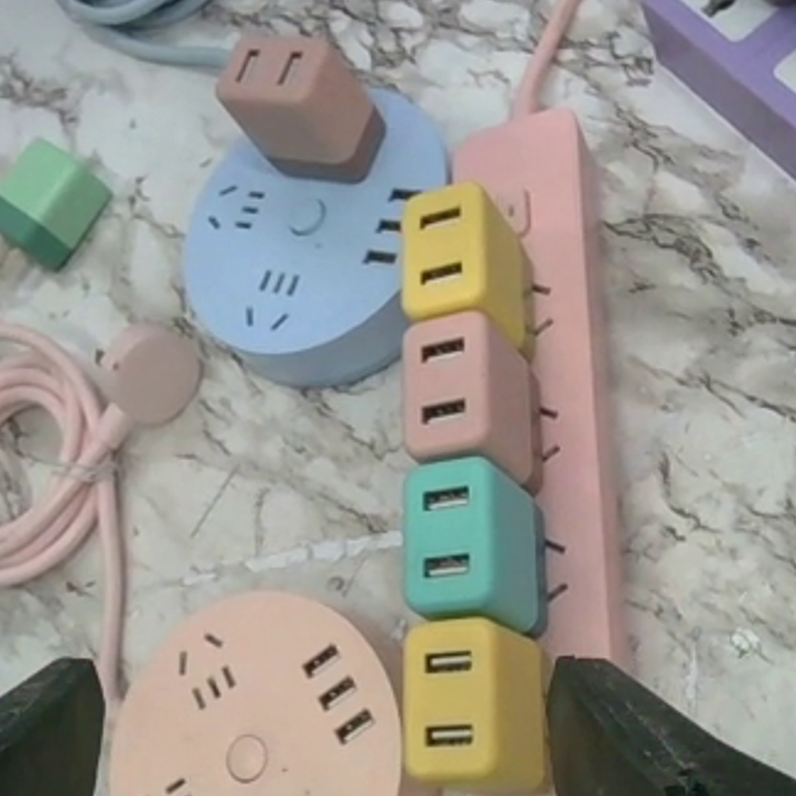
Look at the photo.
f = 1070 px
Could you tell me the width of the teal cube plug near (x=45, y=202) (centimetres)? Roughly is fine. Around 4 centimeters
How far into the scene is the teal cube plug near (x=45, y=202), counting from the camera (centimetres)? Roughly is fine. Around 46 centimeters
